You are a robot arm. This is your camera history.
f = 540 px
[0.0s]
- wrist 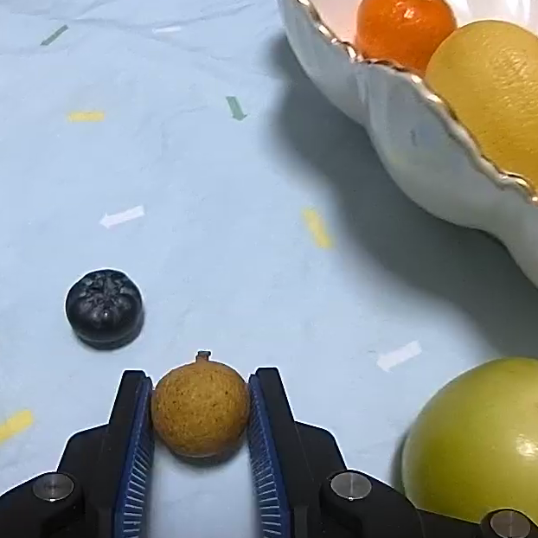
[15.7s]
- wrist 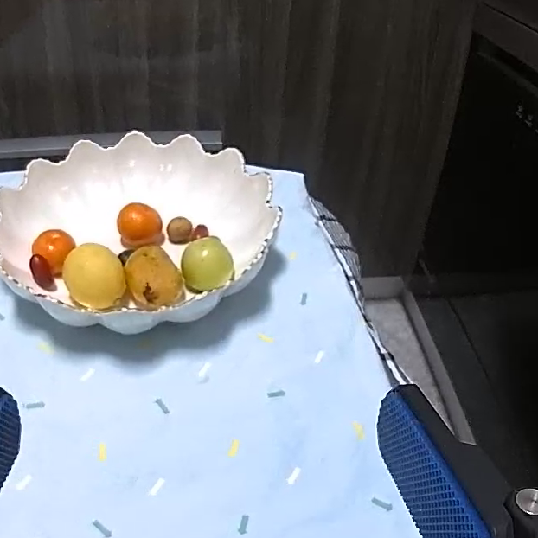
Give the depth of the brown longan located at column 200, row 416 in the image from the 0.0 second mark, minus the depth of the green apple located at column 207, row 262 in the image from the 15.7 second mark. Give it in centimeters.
-37.4
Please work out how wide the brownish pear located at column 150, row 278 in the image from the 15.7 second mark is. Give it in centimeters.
5.0
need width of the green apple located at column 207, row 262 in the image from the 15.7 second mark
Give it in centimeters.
4.7
